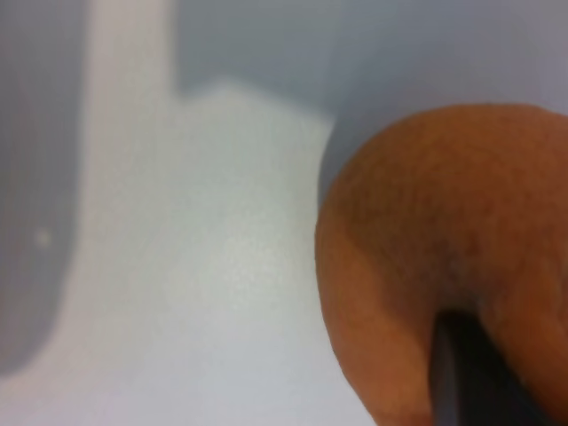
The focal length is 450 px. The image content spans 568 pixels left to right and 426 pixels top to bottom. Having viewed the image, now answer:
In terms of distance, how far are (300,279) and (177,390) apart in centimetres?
4.2

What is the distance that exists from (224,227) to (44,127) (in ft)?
0.144

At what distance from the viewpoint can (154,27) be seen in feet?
0.308

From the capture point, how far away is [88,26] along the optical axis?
94 millimetres

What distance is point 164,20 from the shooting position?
0.094 metres

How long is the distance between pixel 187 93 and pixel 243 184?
2.3 centimetres

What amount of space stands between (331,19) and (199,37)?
2.8cm

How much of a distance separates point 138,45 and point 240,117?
0.025 metres

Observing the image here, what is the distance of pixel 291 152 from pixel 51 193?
0.054 metres

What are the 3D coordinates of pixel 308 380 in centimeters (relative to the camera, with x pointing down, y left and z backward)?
(4.4, -0.5, -11.4)

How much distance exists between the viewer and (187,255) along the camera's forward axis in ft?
0.347

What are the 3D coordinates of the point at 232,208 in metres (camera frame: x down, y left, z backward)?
(0.001, 0.012, -0.103)

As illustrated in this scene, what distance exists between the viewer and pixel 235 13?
0.094 m

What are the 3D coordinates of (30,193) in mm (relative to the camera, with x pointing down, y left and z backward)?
(-2, 57, -102)

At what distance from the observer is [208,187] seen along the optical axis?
10.2 cm

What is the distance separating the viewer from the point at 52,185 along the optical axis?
0.102 metres

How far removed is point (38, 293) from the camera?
108mm

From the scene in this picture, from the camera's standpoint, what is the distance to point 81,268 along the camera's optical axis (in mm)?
107

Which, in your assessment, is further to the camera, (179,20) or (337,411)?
(337,411)
